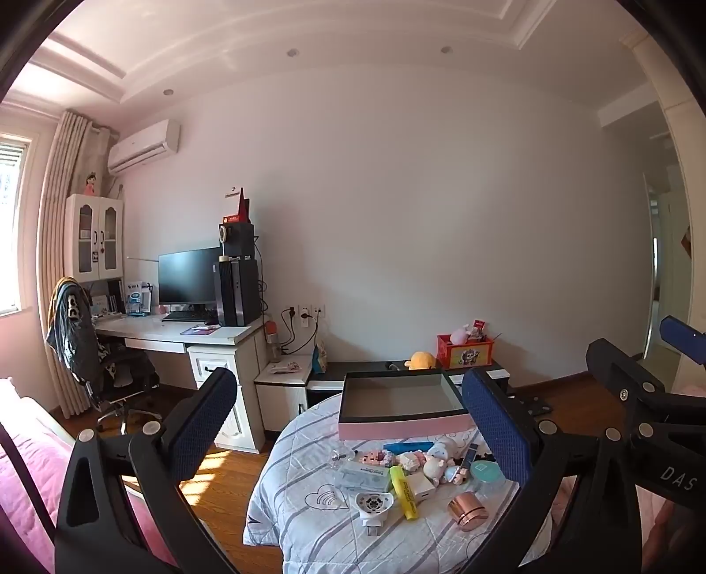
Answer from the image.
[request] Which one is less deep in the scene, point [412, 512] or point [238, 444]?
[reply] point [412, 512]
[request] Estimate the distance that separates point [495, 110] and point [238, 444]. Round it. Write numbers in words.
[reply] two hundred eighty-eight centimetres
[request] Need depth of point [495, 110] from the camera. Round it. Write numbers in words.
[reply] one hundred fifty-two centimetres
